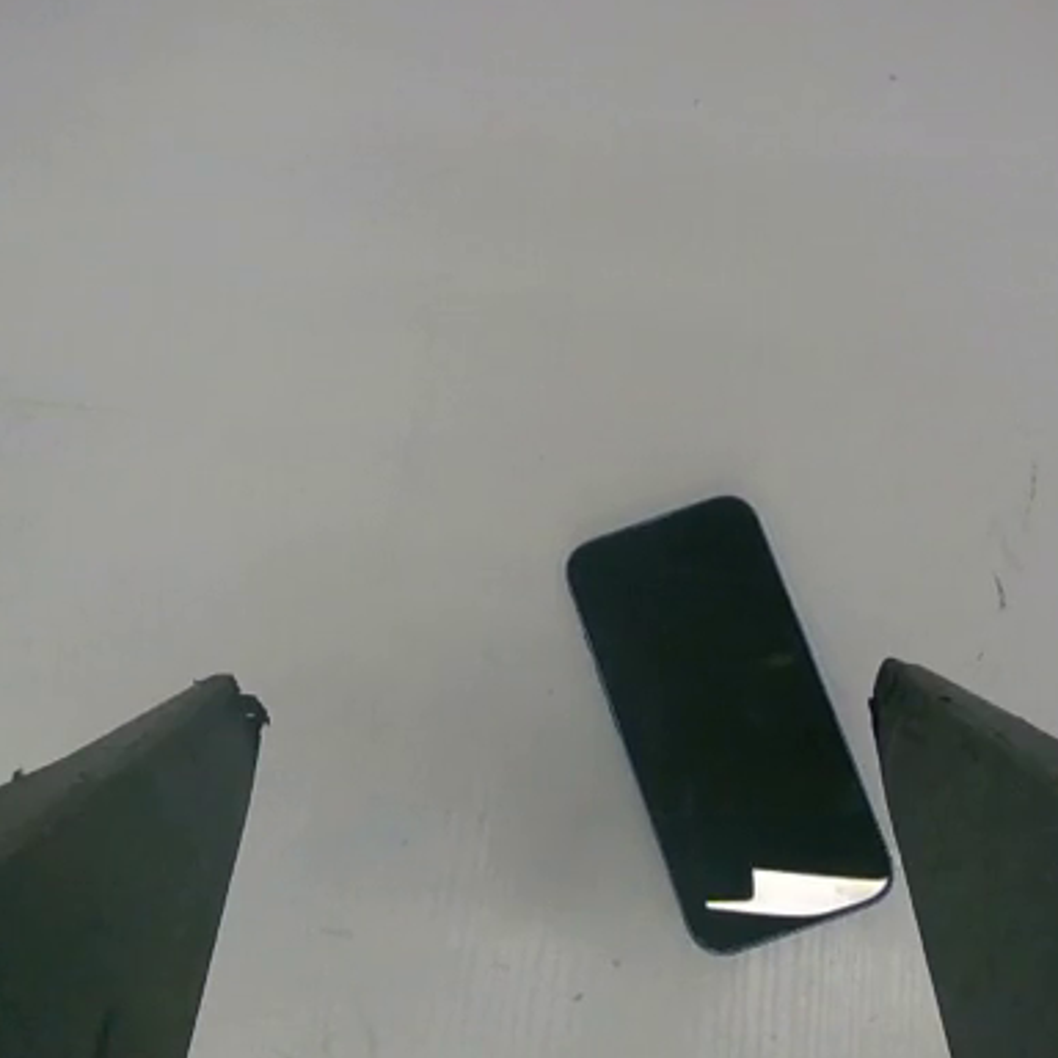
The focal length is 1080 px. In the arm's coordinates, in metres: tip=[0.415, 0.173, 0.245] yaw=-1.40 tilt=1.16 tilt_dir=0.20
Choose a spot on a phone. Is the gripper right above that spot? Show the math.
Phone: pixel (770, 838)
Spot straight below the gripper: (621, 798)
Gap right in the image ~ 0.049 m
Gap up in the image ~ -0.014 m
Image right, in the arm's axes = (cos(yaw), sin(yaw)) = (cos(-1.40), sin(-1.40)) = (0.170, -0.985)
Image up, in the arm's axes = (-sin(yaw), cos(yaw)) = (0.985, 0.170)
Move = gap right * image right + gap up * image up = 0.049 * (0.170, -0.985) + (-0.014) * (0.985, 0.170) = (-0.005, -0.051) m
Target = tip + move = (0.415, 0.173) + (-0.005, -0.051) = (0.410, 0.122) m
Length of the move = sqrt((-0.005)**2 + (-0.051)**2) = 0.051 m
Lined up (within 0.02 m)? 0.051 >= 0.02, so no
